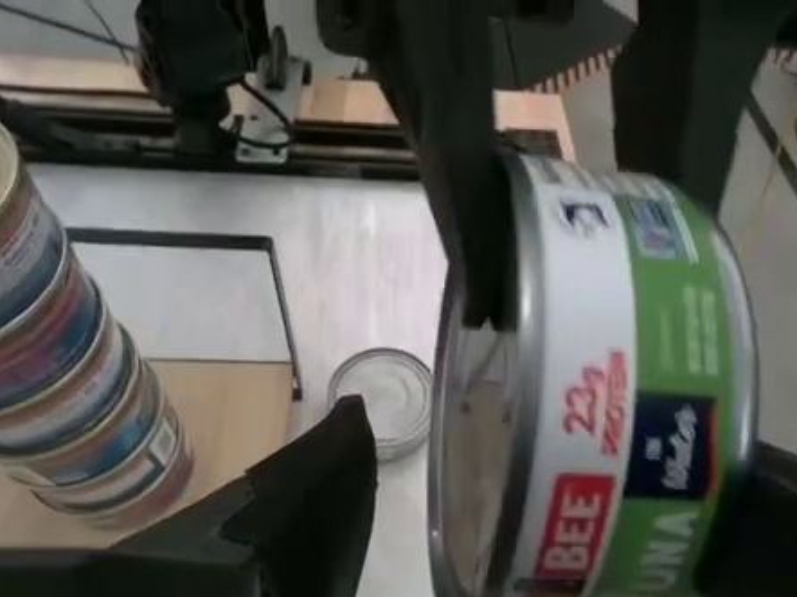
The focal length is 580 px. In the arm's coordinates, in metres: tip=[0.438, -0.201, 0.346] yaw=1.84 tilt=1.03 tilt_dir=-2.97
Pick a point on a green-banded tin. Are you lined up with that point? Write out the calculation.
Green-banded tin: at (592, 416)
Going straight down, the gripper lands at: (521, 424)
Offset right in the image ≈ 0.001 m
Offset up in the image ≈ -0.016 m
Image right, in the arm's axes = (cos(yaw), sin(yaw)) = (cos(1.84), sin(1.84)) = (-0.266, 0.964)
Image up, in the arm's axes = (-sin(yaw), cos(yaw)) = (-0.964, -0.266)
Move = offset right * image right + offset up * image up = 0.001 * (-0.266, 0.964) + (-0.016) * (-0.964, -0.266) = (0.015, 0.005) m
New position = tip + move = (0.438, -0.201) + (0.015, 0.005) = (0.453, -0.196) m
Length of the move = sqrt(0.015^2 + 0.005^2) = 0.016 m
Lined up (within 0.02 m)? 0.016 < 0.02, so yes
